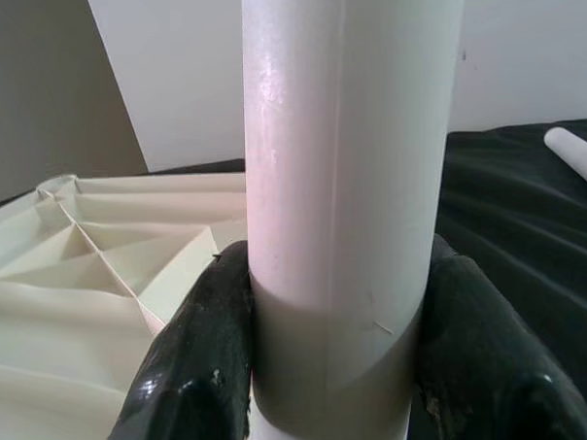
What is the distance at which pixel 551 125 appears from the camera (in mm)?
515

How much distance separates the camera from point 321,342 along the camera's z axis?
6.7 centimetres

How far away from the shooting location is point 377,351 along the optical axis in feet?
0.221

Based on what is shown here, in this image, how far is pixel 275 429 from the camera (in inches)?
3.03

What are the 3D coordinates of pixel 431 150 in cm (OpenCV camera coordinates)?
(2.2, -1.1, 6.2)

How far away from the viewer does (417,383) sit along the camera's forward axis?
2.97 inches

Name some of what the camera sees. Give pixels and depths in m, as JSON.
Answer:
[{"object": "white leg", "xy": [342, 177], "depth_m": 0.060}]

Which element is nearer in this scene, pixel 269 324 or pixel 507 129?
pixel 269 324

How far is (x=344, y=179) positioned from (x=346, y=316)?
2.3 cm

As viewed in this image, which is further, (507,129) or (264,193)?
(507,129)

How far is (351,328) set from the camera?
65 millimetres

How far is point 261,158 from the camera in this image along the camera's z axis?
65 millimetres

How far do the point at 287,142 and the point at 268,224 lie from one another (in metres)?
0.014

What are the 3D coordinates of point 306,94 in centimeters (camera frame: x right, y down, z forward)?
(0.2, -1.9, 6.0)

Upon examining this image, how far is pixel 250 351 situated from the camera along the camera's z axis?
7.3 centimetres

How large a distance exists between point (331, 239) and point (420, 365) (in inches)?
1.17

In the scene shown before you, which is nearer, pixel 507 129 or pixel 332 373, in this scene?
pixel 332 373

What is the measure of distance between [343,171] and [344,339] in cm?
2.8
